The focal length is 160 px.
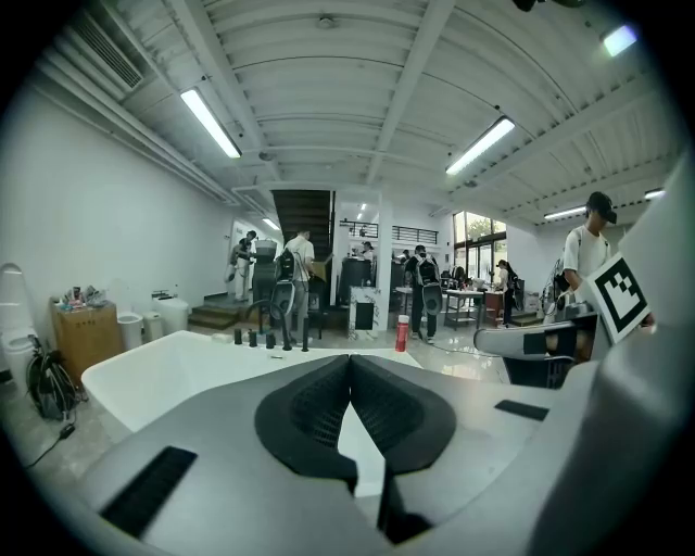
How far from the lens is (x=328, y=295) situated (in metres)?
3.678

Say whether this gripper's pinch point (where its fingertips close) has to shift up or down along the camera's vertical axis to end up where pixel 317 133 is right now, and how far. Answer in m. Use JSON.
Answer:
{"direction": "up", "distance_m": 2.300}

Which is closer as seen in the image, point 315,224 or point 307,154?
point 307,154

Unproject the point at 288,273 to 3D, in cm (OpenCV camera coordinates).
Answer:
(-85.0, 1.1, 225.1)

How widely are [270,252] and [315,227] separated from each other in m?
1.789

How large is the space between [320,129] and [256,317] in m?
3.683

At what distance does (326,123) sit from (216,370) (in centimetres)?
306.4

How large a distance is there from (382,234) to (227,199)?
13.141 ft

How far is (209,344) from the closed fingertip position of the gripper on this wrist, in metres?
1.246

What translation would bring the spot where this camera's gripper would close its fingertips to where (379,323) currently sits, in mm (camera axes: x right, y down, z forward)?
(633, 993, 3158)

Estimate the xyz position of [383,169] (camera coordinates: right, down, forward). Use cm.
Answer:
(75.5, -218.1, 313.1)

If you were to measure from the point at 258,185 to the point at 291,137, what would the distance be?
1.496 meters

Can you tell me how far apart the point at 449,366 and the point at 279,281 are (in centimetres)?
272.2

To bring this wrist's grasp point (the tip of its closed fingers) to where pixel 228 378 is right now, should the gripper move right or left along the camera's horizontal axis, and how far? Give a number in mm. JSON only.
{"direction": "left", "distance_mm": 583}

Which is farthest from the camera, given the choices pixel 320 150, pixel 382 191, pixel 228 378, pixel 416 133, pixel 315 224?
pixel 315 224

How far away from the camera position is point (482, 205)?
3750mm

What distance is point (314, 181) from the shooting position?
3294 millimetres

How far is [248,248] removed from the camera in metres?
3.770

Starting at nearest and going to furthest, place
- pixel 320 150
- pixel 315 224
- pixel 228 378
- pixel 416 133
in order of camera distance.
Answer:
pixel 228 378
pixel 416 133
pixel 320 150
pixel 315 224

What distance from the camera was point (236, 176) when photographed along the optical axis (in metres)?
3.122

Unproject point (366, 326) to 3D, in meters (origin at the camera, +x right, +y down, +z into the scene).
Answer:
(0.331, 0.987, 2.904)

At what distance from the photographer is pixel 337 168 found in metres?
3.182

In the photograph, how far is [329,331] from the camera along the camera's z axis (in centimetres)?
314.2

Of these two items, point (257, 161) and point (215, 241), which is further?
point (215, 241)

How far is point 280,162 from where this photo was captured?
2.880 meters

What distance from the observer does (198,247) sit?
9.994 ft
